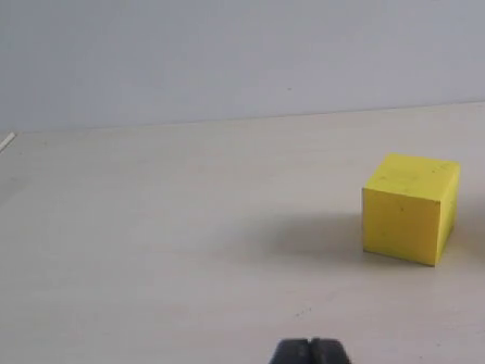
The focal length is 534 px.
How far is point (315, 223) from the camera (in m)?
0.468
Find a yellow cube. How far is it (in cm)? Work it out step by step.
Location: (409, 208)
Edge pixels: (402, 259), (414, 157)
Span in the image = sqrt((414 - 402)**2 + (259 - 157)**2) = 103 px
True span ~ 8.2 cm
Distance = focal length * true span / span in the image = 534 * 8.2 / 103 = 42.5 cm
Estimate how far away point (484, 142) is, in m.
0.570
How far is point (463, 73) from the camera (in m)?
0.637
